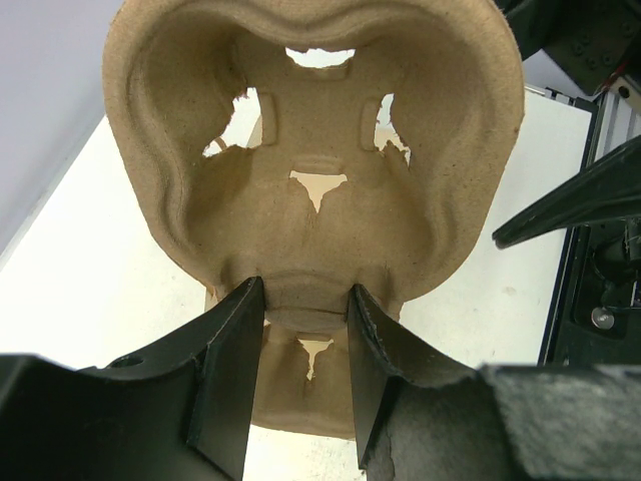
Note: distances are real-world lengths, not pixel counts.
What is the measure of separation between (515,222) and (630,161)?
4.7 centimetres

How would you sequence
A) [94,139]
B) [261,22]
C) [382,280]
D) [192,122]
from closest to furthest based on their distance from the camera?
[261,22] → [192,122] → [382,280] → [94,139]

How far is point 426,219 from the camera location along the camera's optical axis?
0.407 ft

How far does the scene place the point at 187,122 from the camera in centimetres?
11.7

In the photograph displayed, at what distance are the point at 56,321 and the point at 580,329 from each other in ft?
2.226

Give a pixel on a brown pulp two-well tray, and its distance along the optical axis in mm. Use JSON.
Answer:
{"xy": [315, 151], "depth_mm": 145}

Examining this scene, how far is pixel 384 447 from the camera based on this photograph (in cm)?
6.1

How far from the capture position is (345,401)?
0.197m

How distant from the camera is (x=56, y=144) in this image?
0.562m

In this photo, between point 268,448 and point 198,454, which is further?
point 268,448

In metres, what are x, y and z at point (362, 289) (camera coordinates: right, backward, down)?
(0.015, -0.132, 0.015)

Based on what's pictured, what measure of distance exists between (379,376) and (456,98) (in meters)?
0.071

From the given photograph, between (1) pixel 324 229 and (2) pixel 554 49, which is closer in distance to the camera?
(1) pixel 324 229

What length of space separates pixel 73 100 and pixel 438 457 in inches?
26.67

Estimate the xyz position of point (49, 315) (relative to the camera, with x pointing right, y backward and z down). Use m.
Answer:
(-0.344, -0.498, 0.090)

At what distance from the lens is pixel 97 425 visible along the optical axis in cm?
4.5

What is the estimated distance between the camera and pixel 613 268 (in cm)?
50.7

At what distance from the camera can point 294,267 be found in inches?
5.69
